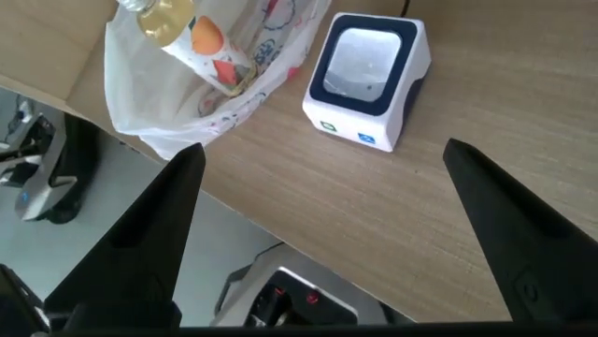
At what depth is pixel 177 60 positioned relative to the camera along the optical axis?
1.427 feet

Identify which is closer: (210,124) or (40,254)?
(210,124)

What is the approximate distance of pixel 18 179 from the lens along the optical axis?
69.29 inches

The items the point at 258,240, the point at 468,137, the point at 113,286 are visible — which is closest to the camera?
the point at 113,286

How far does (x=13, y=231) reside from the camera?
6.458 ft

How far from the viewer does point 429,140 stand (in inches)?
12.11

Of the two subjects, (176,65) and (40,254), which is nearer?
(176,65)

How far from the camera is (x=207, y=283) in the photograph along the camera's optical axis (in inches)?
50.36

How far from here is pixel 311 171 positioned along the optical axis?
0.354 metres

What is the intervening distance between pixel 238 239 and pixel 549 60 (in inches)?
44.91

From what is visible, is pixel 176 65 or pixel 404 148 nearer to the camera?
pixel 404 148

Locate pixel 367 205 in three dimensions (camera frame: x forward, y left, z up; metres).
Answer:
(0.316, -0.071, -0.039)

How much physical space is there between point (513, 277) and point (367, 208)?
0.234 m

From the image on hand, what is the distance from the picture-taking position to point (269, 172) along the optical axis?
37.8 cm

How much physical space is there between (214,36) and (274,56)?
0.309 ft

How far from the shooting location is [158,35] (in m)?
0.314

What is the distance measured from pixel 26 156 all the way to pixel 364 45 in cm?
219.4

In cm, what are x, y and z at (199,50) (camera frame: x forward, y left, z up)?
(34.8, 11.4, 13.4)

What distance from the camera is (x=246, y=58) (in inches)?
15.97

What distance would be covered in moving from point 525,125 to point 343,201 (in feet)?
0.601

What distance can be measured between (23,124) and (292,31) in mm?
2268

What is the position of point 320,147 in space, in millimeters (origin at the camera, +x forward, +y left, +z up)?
(357, -25, 23)

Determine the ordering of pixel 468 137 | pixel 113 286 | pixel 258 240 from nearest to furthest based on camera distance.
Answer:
pixel 113 286 < pixel 468 137 < pixel 258 240
